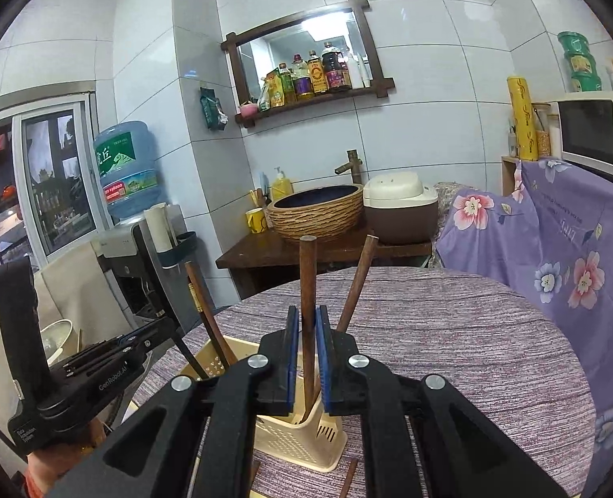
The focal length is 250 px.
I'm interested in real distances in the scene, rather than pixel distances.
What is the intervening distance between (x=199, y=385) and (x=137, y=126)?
3.520ft

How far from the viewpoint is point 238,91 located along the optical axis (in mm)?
1059

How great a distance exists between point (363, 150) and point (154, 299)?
44.11 inches

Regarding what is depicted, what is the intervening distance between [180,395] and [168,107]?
3.615 ft

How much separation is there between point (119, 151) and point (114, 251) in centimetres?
40.5

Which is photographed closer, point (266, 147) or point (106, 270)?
point (106, 270)

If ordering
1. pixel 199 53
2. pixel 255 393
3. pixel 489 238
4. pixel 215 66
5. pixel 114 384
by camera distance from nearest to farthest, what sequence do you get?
pixel 255 393 < pixel 114 384 < pixel 489 238 < pixel 199 53 < pixel 215 66

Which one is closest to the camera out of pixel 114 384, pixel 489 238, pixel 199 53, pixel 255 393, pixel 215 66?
pixel 255 393

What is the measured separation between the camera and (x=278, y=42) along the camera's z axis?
0.921m

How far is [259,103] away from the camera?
100.4 centimetres

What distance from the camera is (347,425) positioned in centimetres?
25.7

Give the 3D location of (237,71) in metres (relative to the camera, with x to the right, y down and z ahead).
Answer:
(-0.356, -0.915, 1.008)

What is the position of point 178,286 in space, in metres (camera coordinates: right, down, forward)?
(-0.534, 0.155, 0.936)

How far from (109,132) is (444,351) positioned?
1.192 metres

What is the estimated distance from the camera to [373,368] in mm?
68

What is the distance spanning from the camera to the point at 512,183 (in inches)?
32.54

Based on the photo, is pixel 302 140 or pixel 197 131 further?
pixel 302 140

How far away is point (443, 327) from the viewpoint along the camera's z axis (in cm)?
36.6

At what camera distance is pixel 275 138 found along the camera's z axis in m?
1.141

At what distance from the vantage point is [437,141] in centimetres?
93.9

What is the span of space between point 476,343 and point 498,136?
1063 mm

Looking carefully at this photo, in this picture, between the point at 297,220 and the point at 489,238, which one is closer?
the point at 489,238

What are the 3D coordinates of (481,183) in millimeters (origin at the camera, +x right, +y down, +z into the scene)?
(833, -312, 945)
